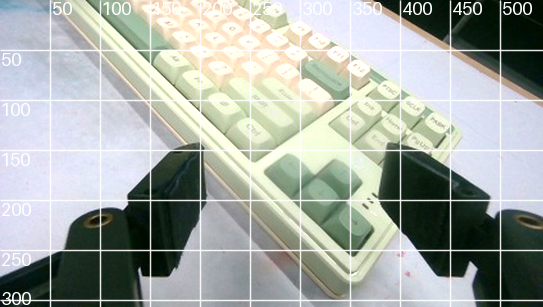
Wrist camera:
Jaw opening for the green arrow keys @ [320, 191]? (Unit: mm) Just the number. 17
